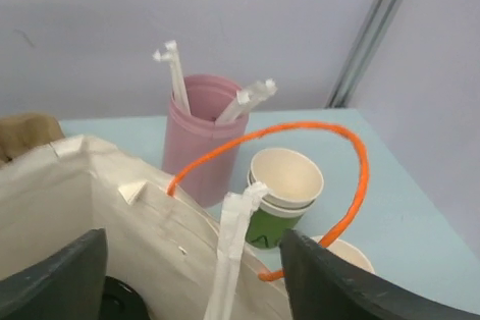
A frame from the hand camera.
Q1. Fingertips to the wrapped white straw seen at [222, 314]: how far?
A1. Around 8.7 cm

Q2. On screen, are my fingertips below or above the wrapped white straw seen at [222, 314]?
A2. Above

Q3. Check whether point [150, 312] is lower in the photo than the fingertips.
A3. Yes

